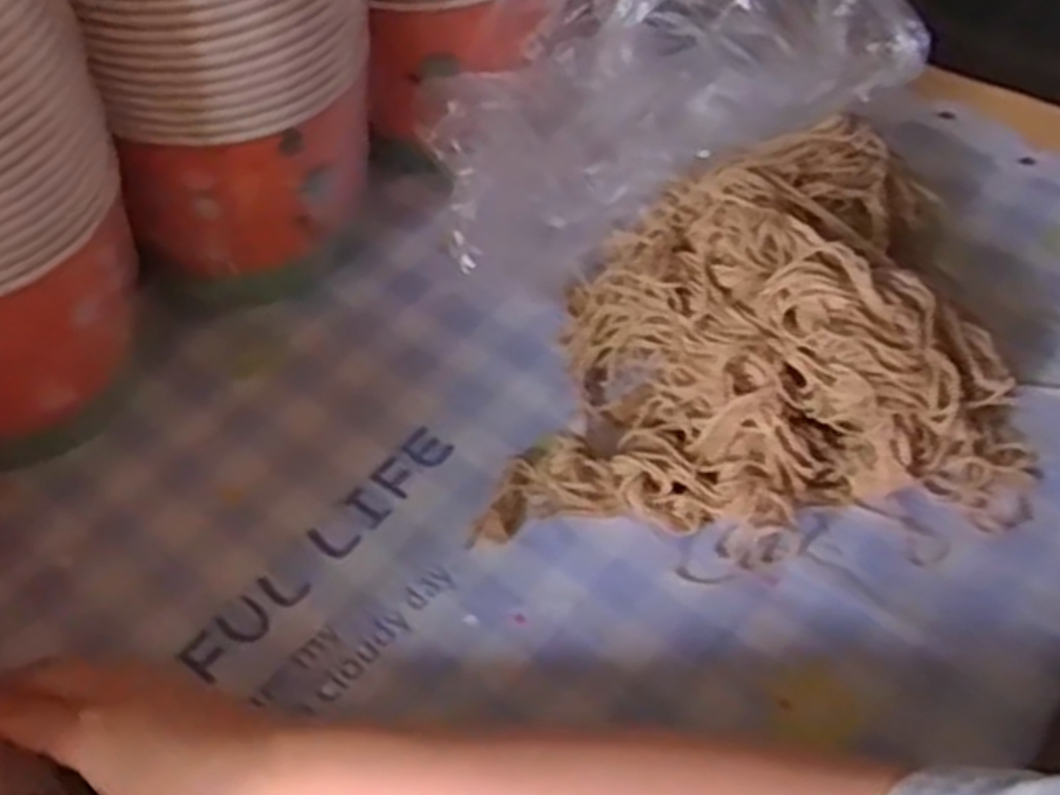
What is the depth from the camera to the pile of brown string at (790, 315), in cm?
59.2
